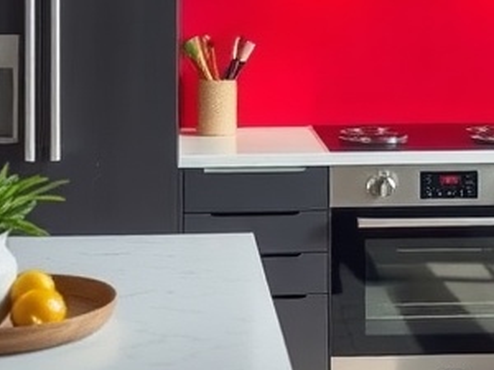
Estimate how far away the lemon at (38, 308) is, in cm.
236.9
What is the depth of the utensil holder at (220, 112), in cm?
490.2
